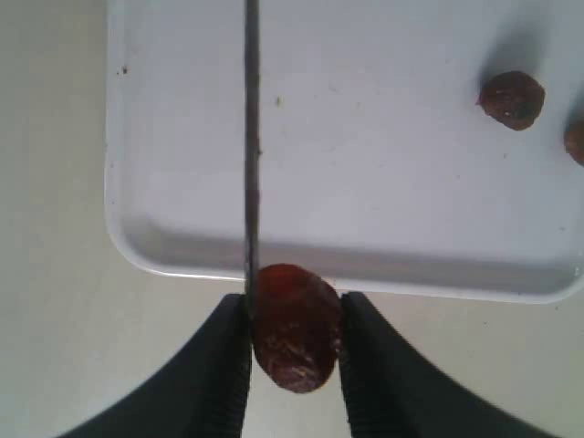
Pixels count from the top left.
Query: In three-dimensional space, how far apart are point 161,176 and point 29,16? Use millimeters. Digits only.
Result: 86
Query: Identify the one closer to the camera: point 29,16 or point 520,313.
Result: point 29,16
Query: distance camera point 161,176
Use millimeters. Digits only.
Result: 219
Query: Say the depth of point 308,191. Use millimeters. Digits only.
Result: 229
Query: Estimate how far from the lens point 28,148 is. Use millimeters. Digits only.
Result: 209
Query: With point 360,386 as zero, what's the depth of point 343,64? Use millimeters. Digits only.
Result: 119
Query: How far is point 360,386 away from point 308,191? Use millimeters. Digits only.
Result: 143
